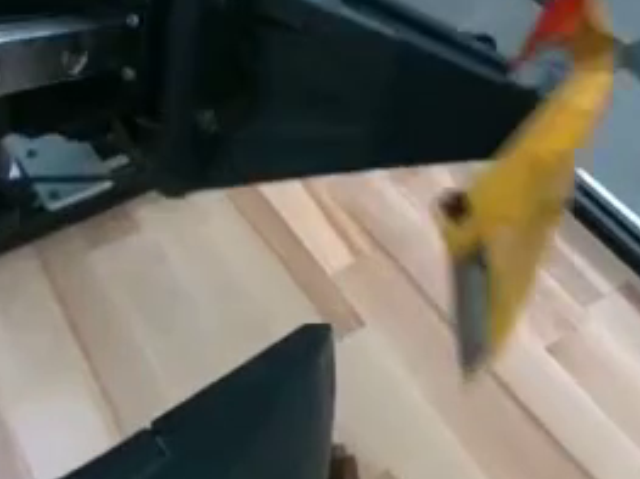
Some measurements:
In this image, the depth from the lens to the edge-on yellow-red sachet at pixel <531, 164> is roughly 13.4 centimetres.
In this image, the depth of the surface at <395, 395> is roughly 51.0 centimetres.
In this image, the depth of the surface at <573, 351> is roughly 51.5 centimetres.
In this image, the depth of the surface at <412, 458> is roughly 48.0 centimetres.
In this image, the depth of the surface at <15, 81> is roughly 13.3 centimetres.
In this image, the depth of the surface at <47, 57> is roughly 13.7 centimetres.
